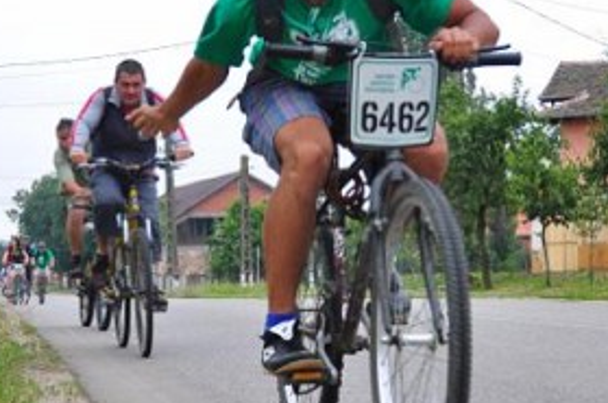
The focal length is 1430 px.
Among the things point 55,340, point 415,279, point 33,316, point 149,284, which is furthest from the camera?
point 33,316

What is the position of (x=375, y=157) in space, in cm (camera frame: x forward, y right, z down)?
(441, 22, -13)

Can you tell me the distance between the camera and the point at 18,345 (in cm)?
1015

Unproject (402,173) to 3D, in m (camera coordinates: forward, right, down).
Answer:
(4.11, 0.28, -0.08)

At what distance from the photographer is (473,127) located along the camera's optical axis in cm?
3884

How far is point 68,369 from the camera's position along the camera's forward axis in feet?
29.0

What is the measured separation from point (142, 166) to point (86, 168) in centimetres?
44

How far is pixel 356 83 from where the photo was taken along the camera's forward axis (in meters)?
4.10

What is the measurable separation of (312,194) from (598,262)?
125 feet

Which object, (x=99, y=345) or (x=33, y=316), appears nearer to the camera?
(x=99, y=345)

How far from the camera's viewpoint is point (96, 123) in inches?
398

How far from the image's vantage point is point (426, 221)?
12.6 ft

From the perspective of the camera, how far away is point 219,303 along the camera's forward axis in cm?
1813

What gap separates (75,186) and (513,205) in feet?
91.0

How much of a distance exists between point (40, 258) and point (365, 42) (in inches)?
947

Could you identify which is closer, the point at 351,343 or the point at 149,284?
the point at 351,343

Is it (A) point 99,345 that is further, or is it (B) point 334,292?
(A) point 99,345

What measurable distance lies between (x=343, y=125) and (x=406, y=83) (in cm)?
51

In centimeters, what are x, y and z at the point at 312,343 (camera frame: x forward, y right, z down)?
(480, 3, 47)

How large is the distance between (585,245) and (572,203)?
6104mm

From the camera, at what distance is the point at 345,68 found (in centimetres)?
457

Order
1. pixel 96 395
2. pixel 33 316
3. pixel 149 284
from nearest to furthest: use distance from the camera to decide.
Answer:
1. pixel 96 395
2. pixel 149 284
3. pixel 33 316

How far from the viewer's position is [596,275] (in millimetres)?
38189
